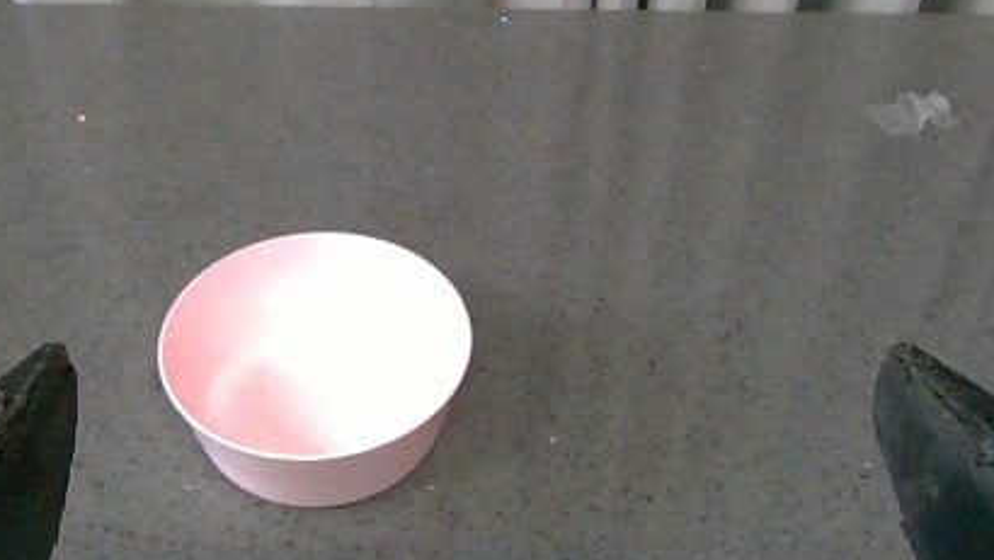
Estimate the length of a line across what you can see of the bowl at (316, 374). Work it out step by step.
Real size ≈ 11.7 cm
Opposite edges: (245, 488), (370, 238)
Size in the image = √((370 - 245)² + (488 - 238)²) = 280 px
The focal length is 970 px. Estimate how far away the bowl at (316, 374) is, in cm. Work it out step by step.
Distance = focal length × real size / size in the image = 970 × 11.7 / 280 = 40.5 cm
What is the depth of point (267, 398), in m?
0.40
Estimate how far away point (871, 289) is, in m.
0.46
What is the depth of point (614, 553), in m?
0.34
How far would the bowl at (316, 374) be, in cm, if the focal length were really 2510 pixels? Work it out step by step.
Distance = focal length × real size / size in the image = 2510 × 11.7 / 280 = 104.9 cm
